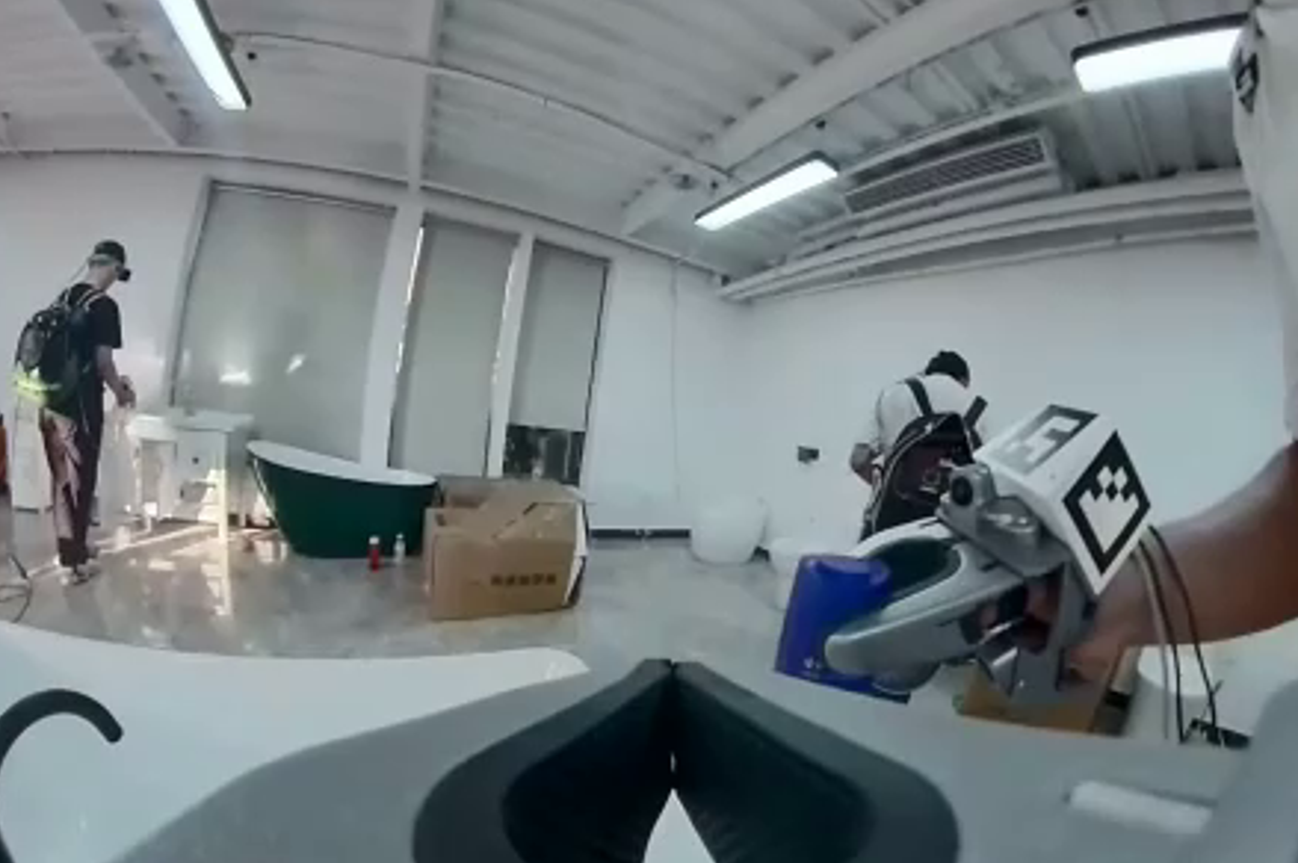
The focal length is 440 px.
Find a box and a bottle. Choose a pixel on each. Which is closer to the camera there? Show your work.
Box: pixel (498, 554), depth ≈ 218.2 cm
Bottle: pixel (829, 613), depth ≈ 21.0 cm
Comparison: 21.0 < 218.2
Closer to the camera: bottle
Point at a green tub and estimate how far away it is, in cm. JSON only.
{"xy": [341, 495], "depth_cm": 245.4}
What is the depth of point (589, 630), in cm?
228.7
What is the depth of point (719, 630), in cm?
253.3
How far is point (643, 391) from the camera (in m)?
4.30
